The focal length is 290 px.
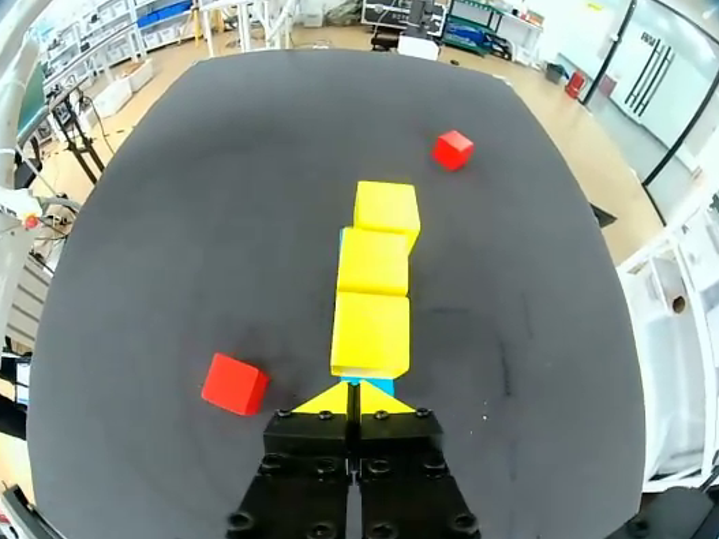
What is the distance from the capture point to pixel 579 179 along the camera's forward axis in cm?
154.2

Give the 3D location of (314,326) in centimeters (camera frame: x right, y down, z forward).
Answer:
(-3.1, 3.9, 19.5)

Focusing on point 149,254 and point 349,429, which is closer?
point 349,429

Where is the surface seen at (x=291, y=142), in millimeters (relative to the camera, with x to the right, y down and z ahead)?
(-74, -138, 287)

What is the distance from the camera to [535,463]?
0.150 meters

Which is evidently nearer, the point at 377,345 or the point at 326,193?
the point at 377,345

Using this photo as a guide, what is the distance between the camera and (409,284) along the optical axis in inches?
8.49

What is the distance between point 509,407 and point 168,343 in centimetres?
25.8

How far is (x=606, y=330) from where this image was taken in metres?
0.206

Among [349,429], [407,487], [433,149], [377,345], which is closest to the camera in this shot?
[407,487]

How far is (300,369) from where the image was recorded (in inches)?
7.10

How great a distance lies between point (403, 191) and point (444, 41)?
140.88 inches

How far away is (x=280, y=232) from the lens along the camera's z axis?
0.754ft

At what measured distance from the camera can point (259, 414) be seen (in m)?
0.163

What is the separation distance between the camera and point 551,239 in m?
0.252

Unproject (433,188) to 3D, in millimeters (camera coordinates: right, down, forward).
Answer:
(71, -79, 267)

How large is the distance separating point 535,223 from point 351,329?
252mm

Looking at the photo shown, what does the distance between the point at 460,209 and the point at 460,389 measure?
162 millimetres

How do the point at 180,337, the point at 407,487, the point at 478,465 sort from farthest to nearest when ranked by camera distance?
the point at 180,337 → the point at 478,465 → the point at 407,487

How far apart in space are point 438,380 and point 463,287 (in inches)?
3.02

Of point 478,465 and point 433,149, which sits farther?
point 433,149

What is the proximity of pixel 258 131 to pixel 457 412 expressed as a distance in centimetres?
34.1

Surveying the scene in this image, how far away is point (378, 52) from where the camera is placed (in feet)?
1.484
